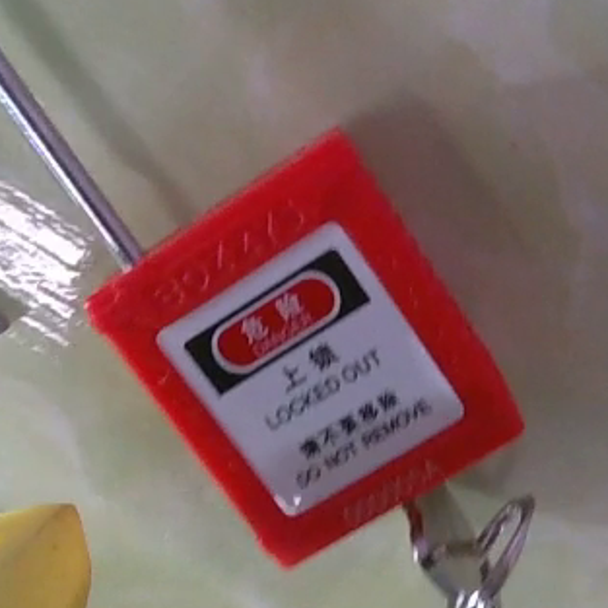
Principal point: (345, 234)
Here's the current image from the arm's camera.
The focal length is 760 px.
Q: Identify the white tag and give its position relative to the camera as x, y, z in cm, using the axes x forward, y left, z up.
A: (9.5, 0.5, -1.6)
Q: Express the location of the padlock relative to the camera as a 3D vector in cm, with the axes being x forward, y left, z up.
A: (9.4, 0.7, -1.2)
